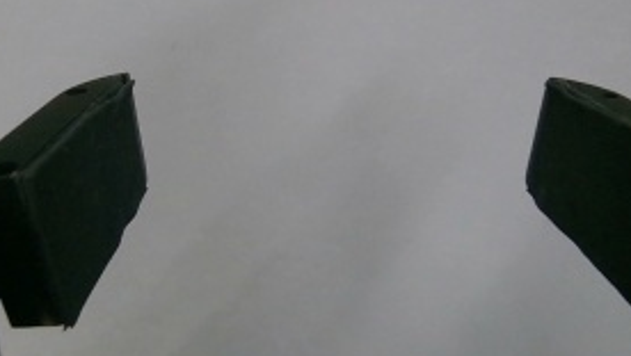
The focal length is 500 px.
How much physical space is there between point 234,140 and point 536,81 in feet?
0.388

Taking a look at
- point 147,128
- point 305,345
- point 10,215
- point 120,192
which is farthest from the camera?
point 147,128

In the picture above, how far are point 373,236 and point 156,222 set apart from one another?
7.5 centimetres

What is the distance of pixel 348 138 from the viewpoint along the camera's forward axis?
0.601 ft

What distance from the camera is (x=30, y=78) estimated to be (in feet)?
0.625

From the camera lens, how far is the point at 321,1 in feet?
0.666

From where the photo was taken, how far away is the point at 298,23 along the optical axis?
0.654 ft

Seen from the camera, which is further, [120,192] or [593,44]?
[593,44]

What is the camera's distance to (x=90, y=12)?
20.1 centimetres

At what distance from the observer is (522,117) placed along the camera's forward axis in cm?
18.6

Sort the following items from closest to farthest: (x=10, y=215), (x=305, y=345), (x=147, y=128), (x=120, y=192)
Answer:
(x=10, y=215) → (x=120, y=192) → (x=305, y=345) → (x=147, y=128)

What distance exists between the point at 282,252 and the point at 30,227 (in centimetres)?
10.6

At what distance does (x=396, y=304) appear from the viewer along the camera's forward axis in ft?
0.540

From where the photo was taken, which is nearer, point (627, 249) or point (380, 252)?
point (627, 249)

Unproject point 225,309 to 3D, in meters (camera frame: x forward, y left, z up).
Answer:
(0.163, 0.029, -0.043)

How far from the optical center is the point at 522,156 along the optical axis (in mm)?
182

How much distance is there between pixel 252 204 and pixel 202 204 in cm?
1.8

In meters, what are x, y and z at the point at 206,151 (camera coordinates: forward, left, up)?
(0.181, 0.040, 0.010)

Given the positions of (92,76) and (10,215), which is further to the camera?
(92,76)

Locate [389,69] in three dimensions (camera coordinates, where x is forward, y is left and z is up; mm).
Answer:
(192, -29, 43)

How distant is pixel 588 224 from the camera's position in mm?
87

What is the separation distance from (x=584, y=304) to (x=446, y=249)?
0.047m

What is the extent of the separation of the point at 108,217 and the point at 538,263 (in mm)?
140
